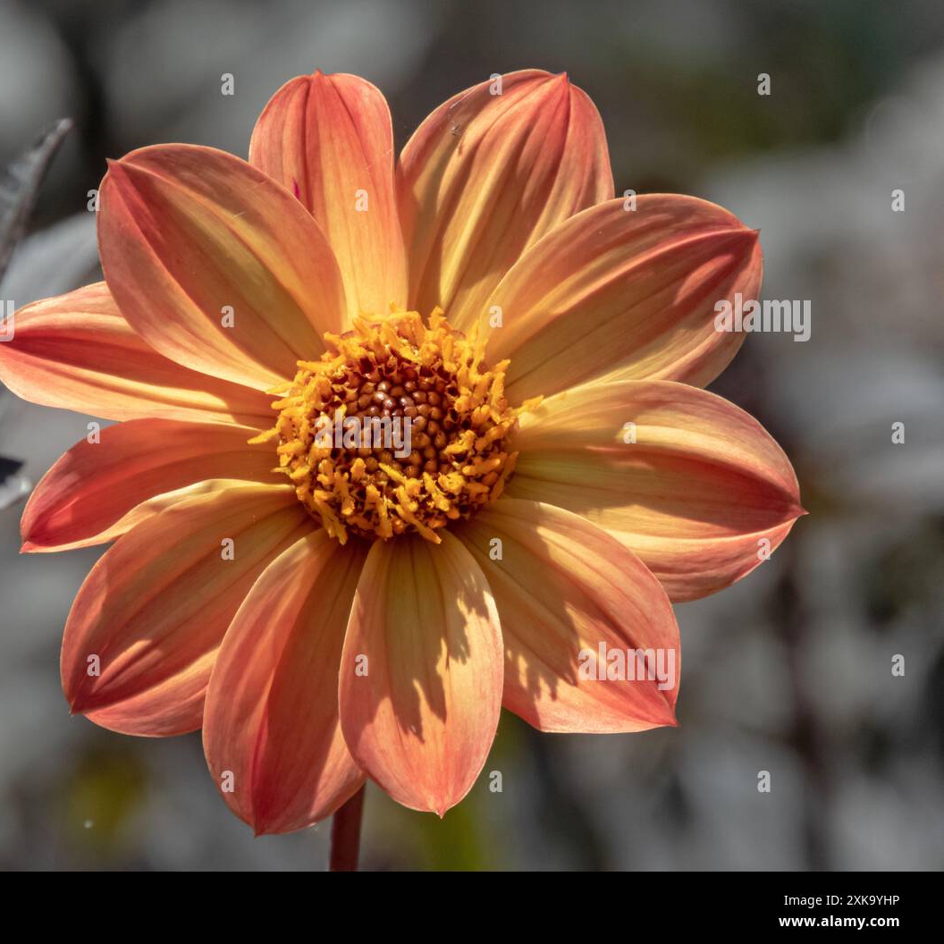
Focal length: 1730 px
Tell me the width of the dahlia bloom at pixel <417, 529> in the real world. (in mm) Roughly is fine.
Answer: 92
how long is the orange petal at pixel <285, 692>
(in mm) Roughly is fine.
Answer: 33
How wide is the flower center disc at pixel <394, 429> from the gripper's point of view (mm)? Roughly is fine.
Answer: 28
